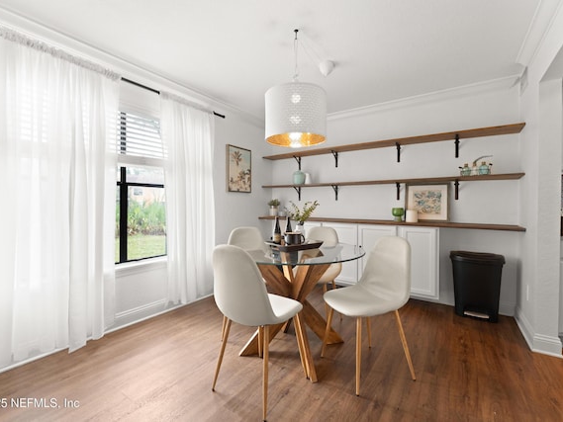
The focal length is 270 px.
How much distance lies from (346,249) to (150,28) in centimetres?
241

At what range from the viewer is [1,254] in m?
1.97

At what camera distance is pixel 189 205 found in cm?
326

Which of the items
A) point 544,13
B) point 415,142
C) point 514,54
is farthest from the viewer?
point 415,142

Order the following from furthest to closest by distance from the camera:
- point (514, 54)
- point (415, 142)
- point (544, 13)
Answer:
1. point (415, 142)
2. point (514, 54)
3. point (544, 13)

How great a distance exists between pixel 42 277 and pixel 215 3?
7.83 feet

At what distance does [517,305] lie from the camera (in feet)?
9.32

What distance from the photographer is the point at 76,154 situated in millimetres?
2322

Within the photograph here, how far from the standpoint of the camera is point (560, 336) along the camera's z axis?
7.48 ft

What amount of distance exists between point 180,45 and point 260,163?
234 centimetres

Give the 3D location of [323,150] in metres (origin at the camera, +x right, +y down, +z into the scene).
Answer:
(0.61, -0.88, 3.98)

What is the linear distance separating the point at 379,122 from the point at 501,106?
4.46 feet

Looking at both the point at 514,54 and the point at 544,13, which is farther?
the point at 514,54

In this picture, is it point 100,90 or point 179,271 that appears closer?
point 100,90

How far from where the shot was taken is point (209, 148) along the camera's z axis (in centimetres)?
352

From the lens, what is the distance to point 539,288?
2.19m

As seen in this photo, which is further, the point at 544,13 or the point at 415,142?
the point at 415,142

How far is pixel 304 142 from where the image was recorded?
2.35 meters

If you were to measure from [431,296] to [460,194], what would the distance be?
1.28 meters

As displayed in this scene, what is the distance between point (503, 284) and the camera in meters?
3.02

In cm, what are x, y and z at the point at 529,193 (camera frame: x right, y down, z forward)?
(230, -17, 247)

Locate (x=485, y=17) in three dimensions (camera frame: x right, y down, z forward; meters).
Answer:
(1.50, -1.42, 1.97)

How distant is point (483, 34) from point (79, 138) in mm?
3421
